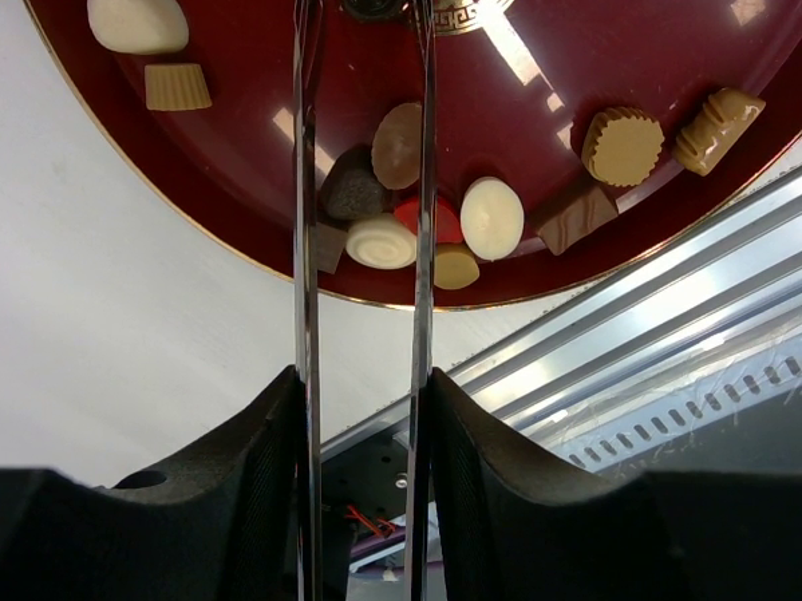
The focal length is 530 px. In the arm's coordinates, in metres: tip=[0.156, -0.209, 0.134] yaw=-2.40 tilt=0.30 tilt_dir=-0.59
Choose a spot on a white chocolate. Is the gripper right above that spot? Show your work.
White chocolate: at (490, 213)
Where the gripper would land: (382, 223)
Error right in the image ≈ 0.048 m
Error up in the image ≈ 0.009 m
Image right, in the arm's axes = (cos(yaw), sin(yaw)) = (cos(-2.40), sin(-2.40)) = (-0.737, -0.675)
Image up, in the arm's axes = (-sin(yaw), cos(yaw)) = (0.675, -0.737)
Move = error right × image right + error up × image up = 0.048 × (-0.737, -0.675) + 0.009 × (0.675, -0.737) = (-0.029, -0.039) m
Goal = tip + move = (0.156, -0.209) + (-0.029, -0.039) = (0.127, -0.248) m
Length of the move = √((-0.029)² + (-0.039)²) = 0.049 m
Lined up (within 0.02 m)? 0.049 ≥ 0.02, so no
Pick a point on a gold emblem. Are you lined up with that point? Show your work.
Gold emblem: at (449, 24)
Where the gripper would land: (382, 223)
Error right in the image ≈ 0.025 m
Error up in the image ≈ 0.080 m
Image right, in the arm's axes = (cos(yaw), sin(yaw)) = (cos(-2.40), sin(-2.40)) = (-0.737, -0.675)
Image up, in the arm's axes = (-sin(yaw), cos(yaw)) = (0.675, -0.737)
Move = error right × image right + error up × image up = 0.025 × (-0.737, -0.675) + 0.080 × (0.675, -0.737) = (0.036, -0.076) m
Goal = tip + move = (0.156, -0.209) + (0.036, -0.076) = (0.192, -0.285) m
Length of the move = √(0.036² + (-0.076)²) = 0.084 m
Lined up (within 0.02 m)? 0.084 ≥ 0.02, so no
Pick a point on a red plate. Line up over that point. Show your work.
Red plate: at (526, 71)
Where the gripper would land: (382, 223)
Error right in the image ≈ 0.057 m
Error up in the image ≈ 0.064 m
Image right, in the arm's axes = (cos(yaw), sin(yaw)) = (cos(-2.40), sin(-2.40)) = (-0.737, -0.675)
Image up, in the arm's axes = (-sin(yaw), cos(yaw)) = (0.675, -0.737)
Move = error right × image right + error up × image up = 0.057 × (-0.737, -0.675) + 0.064 × (0.675, -0.737) = (0.001, -0.086) m
Goal = tip + move = (0.156, -0.209) + (0.001, -0.086) = (0.157, -0.295) m
Length of the move = √(0.001² + (-0.086)²) = 0.086 m
Lined up already (within 0.02 m)? 0.086 ≥ 0.02, so no
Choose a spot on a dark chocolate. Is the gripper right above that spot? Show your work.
Dark chocolate: at (580, 209)
Where the gripper would land: (382, 223)
Error right in the image ≈ 0.086 m
Error up in the image ≈ 0.011 m
Image right, in the arm's axes = (cos(yaw), sin(yaw)) = (cos(-2.40), sin(-2.40)) = (-0.737, -0.675)
Image up, in the arm's axes = (-sin(yaw), cos(yaw)) = (0.675, -0.737)
Move = error right × image right + error up × image up = 0.086 × (-0.737, -0.675) + 0.011 × (0.675, -0.737) = (-0.056, -0.066) m
Goal = tip + move = (0.156, -0.209) + (-0.056, -0.066) = (0.100, -0.275) m
Length of the move = √((-0.056)² + (-0.066)²) = 0.087 m
Lined up (within 0.02 m)? 0.087 ≥ 0.02, so no
